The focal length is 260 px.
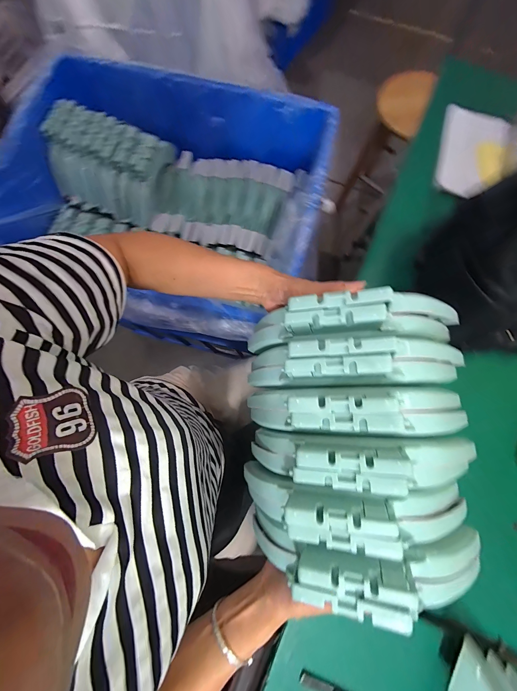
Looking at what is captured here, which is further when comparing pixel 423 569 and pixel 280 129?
pixel 280 129

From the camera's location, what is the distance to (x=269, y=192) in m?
0.724

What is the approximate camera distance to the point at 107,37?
84.2 centimetres

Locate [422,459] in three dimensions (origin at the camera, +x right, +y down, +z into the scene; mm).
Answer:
(156, 108, 244)

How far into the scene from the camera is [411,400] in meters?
0.256

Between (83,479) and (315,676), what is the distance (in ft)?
1.384

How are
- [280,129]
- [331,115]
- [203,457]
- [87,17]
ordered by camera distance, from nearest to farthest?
[203,457], [331,115], [280,129], [87,17]

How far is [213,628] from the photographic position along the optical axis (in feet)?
0.975

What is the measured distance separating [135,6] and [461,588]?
4.830ft

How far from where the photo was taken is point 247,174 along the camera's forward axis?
28.42 inches

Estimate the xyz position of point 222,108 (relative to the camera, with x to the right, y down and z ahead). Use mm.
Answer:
(-87, -576, 638)

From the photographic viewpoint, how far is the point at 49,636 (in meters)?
0.074

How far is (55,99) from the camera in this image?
24.56 inches

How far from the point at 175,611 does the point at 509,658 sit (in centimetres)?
46.7

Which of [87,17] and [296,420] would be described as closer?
[296,420]

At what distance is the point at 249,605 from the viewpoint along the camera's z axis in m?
0.291

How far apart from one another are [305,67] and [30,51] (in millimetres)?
1311

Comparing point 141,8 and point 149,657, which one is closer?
point 149,657

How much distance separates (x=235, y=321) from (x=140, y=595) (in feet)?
1.273

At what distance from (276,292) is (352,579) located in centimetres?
29.0

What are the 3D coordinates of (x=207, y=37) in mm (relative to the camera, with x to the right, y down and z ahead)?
(-167, -1021, 872)

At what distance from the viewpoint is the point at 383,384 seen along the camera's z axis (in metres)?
0.266

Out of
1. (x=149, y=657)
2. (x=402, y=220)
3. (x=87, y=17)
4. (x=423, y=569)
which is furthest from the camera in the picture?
(x=87, y=17)
